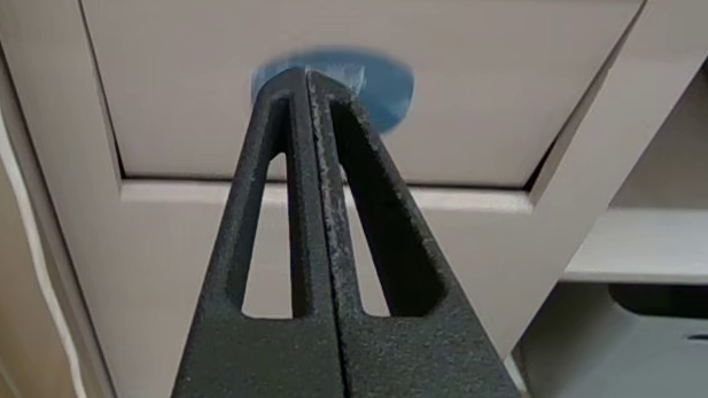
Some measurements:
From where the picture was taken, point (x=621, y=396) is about 98 cm away.
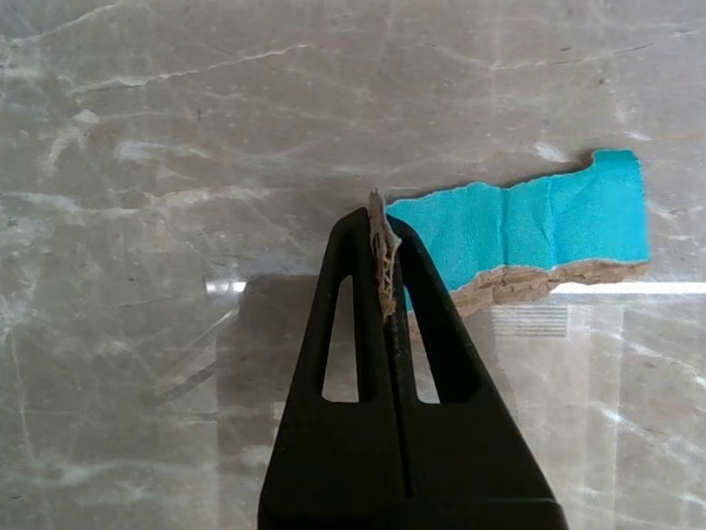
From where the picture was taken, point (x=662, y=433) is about 15 cm away.
